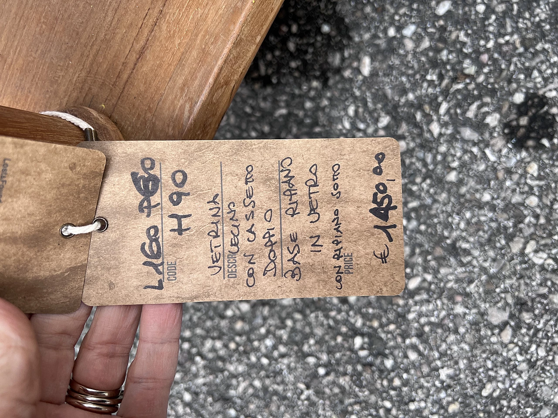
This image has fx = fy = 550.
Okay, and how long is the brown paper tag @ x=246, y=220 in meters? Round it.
~0.12 m
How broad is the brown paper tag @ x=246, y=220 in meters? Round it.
~0.06 m
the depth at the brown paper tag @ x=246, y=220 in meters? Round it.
~0.21 m
